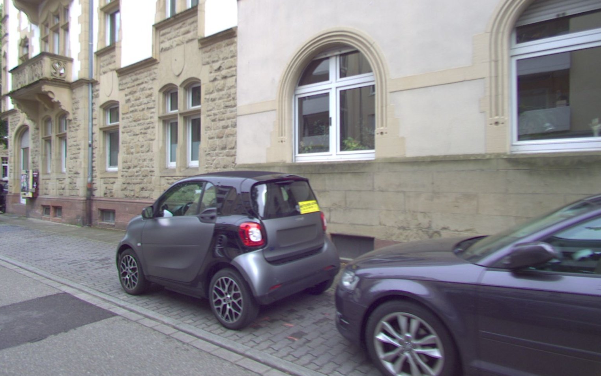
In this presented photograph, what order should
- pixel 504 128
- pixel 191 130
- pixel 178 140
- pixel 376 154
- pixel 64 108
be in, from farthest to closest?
pixel 64 108 > pixel 178 140 > pixel 191 130 > pixel 376 154 > pixel 504 128

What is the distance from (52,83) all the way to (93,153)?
8.38 ft

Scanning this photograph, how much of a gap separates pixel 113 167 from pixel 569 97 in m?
11.7

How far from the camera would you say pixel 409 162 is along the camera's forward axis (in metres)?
5.99

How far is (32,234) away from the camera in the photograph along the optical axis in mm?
10052

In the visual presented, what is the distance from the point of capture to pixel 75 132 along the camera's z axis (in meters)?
12.2

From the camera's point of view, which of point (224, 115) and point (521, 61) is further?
point (224, 115)

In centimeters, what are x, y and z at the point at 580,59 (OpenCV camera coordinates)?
(544, -244, 808)

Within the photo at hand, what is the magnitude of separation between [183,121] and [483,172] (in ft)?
22.2

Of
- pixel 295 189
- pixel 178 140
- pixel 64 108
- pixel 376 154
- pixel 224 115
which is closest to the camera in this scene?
pixel 295 189

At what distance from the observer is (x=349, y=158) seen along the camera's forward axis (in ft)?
21.5

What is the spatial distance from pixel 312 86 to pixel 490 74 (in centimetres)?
301

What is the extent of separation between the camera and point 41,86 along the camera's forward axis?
11.8m

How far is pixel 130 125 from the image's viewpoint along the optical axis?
35.0 feet

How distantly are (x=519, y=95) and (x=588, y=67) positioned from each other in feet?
12.4

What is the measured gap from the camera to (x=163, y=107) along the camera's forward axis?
995 centimetres

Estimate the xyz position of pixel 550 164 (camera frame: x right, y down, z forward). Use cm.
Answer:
(299, -29, 500)

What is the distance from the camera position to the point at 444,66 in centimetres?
572

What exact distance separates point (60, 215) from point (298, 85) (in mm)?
10473

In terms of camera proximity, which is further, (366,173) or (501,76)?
(366,173)

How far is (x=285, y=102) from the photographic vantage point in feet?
24.4

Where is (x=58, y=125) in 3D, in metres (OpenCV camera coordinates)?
(-8.61, -2.15, 13.26)

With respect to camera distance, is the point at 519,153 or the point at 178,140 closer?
the point at 519,153
